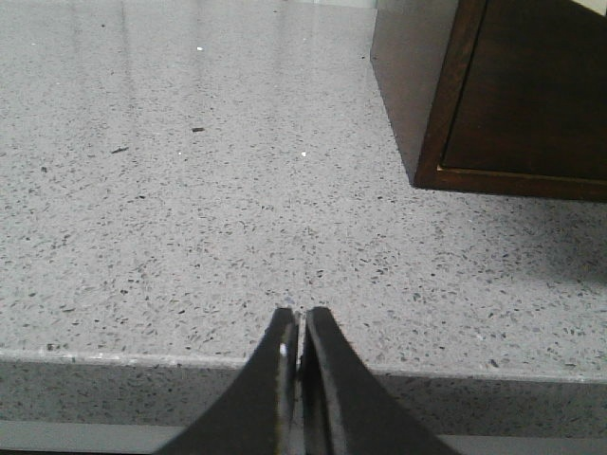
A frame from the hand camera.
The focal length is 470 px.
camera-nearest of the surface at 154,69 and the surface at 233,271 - The surface at 233,271.
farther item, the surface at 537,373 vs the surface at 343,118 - The surface at 343,118.
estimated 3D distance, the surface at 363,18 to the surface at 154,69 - 348 mm.
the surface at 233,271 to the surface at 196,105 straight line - 188 mm.
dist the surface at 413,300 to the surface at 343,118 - 190 mm.
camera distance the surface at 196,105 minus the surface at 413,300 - 154 mm.
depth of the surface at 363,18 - 647 mm.
